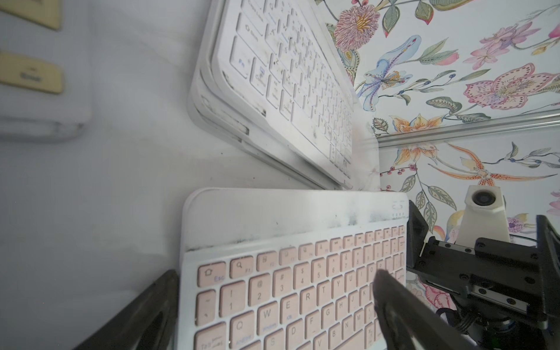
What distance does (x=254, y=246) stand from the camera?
0.389 feet

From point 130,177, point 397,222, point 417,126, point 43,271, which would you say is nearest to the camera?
point 43,271

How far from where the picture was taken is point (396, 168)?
72.3 centimetres

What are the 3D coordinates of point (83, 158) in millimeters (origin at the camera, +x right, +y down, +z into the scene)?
(-73, -6, 73)

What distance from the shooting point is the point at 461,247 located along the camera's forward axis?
0.25 meters

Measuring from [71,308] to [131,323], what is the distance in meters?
0.02

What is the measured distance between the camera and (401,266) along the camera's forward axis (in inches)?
8.81

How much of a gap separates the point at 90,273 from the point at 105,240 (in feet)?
0.04

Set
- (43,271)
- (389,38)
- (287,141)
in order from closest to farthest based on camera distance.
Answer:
(43,271)
(287,141)
(389,38)

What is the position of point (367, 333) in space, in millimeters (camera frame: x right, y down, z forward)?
(78, 133, 180)

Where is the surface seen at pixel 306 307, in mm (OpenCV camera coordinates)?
(18, 86, 139)

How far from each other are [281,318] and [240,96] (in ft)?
0.42

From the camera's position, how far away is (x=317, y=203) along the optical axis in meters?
0.15

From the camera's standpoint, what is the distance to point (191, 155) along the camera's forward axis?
0.11 metres

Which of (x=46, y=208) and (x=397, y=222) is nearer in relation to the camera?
(x=46, y=208)

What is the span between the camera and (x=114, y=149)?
8.0cm

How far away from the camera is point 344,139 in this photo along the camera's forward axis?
0.898ft

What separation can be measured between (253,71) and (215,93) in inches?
1.17

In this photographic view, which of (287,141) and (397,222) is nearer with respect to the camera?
(287,141)

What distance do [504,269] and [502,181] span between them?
0.53m

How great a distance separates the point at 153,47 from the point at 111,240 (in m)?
0.08

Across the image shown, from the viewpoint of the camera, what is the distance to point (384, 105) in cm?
59.3
